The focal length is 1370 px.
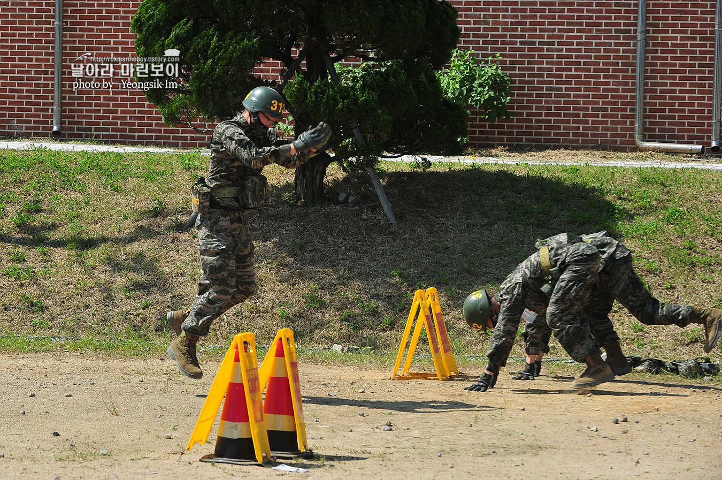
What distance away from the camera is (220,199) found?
11.3 meters

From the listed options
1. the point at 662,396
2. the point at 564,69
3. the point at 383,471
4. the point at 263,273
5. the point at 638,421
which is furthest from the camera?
the point at 564,69

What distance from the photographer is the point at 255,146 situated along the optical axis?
10852mm

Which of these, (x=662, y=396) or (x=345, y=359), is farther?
(x=345, y=359)

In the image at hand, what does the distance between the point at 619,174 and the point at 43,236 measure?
8650 mm

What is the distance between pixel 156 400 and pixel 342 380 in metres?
2.65

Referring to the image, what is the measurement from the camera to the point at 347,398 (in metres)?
11.3

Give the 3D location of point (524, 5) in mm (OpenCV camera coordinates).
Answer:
(2999, -4309, 25234)

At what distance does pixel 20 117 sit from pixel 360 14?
12.1 metres

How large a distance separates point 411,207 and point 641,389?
8593 mm

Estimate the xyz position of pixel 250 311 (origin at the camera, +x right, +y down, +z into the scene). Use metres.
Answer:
(-1.36, 0.88, 16.97)

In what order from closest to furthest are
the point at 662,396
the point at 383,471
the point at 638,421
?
the point at 383,471, the point at 638,421, the point at 662,396

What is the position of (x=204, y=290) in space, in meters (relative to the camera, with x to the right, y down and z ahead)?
(-1.31, 0.42, 11.45)

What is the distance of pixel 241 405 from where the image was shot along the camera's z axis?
7.70 meters

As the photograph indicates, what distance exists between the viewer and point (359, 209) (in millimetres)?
20031

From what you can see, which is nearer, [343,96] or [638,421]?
[638,421]

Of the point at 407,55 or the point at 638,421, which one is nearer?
the point at 638,421

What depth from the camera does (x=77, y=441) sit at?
335 inches

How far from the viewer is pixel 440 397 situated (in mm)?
11492

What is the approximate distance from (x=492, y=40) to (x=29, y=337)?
12279 mm

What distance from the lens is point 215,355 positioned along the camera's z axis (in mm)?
14891

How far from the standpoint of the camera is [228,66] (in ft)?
56.9

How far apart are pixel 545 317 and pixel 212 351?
4425mm
